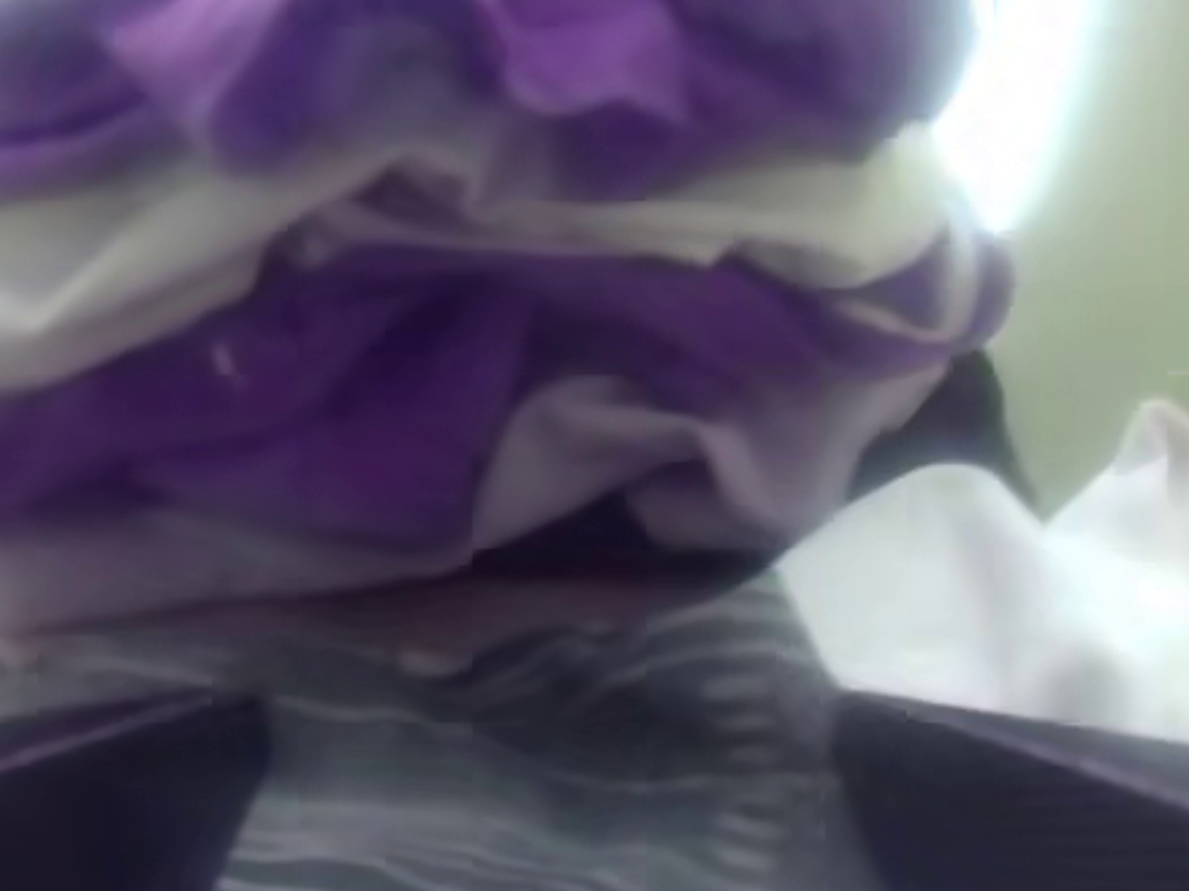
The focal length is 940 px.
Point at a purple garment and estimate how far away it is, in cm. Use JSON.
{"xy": [310, 416], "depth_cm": 17.8}
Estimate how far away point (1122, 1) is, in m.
0.533
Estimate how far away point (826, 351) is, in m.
0.191
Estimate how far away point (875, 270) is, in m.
0.189
